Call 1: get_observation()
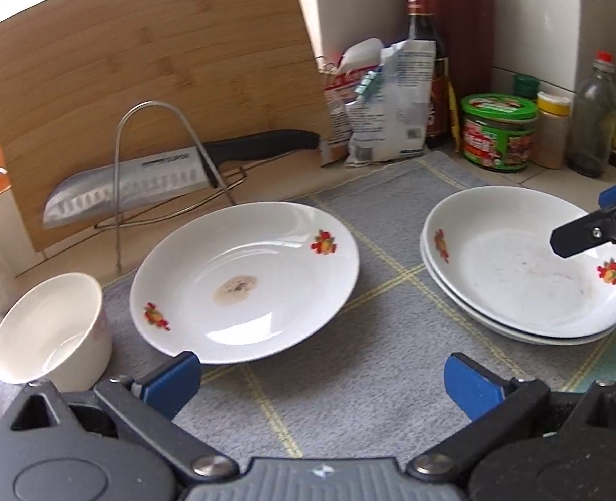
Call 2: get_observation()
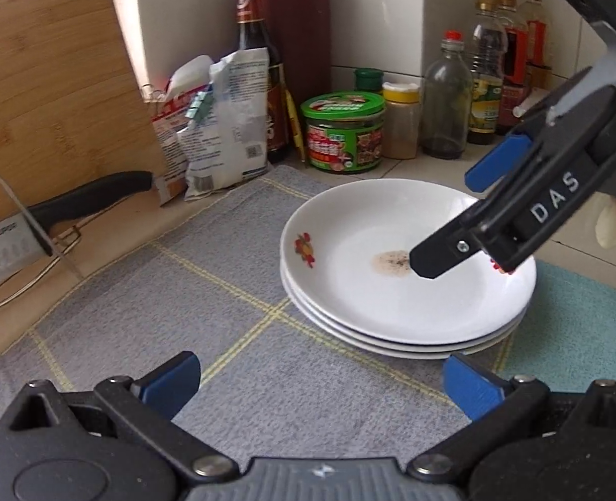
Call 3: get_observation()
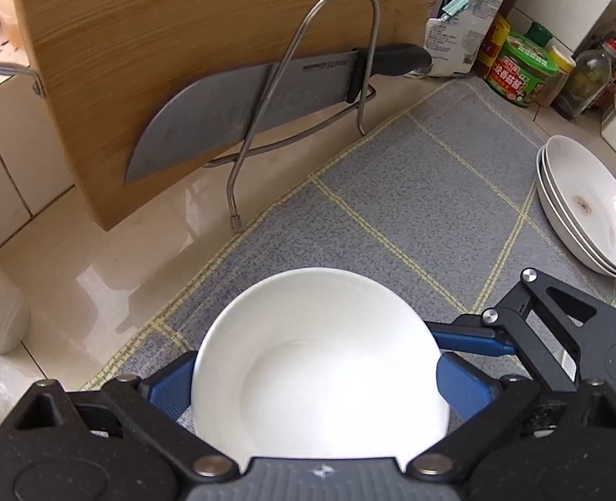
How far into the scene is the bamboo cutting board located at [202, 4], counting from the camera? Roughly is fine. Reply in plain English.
Maybe 0.14m.
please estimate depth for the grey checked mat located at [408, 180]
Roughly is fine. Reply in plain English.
Maybe 0.31m.
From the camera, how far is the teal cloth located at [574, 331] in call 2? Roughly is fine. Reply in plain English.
The teal cloth located at [574, 331] in call 2 sits about 0.23m away.
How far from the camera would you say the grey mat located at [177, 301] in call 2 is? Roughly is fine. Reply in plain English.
About 0.29m.
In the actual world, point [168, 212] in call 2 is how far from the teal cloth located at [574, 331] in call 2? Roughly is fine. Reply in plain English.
I get 0.41m.
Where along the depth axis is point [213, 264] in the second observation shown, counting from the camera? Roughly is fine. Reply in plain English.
Approximately 0.32m.
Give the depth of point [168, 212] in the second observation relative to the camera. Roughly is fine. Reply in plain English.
I'd estimate 0.40m.
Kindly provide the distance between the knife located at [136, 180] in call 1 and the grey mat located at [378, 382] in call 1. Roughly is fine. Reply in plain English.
I'd say 0.28m.
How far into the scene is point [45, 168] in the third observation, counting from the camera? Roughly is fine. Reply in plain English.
It's 0.20m away.
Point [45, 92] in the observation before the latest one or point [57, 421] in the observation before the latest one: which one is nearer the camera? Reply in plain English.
Point [57, 421] in the observation before the latest one is in front.
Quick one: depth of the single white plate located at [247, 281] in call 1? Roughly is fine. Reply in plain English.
0.31m or so.
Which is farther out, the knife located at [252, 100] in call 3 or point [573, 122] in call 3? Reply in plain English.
Point [573, 122] in call 3 is the more distant one.
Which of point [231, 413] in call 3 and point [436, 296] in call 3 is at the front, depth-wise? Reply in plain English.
Going with point [231, 413] in call 3.
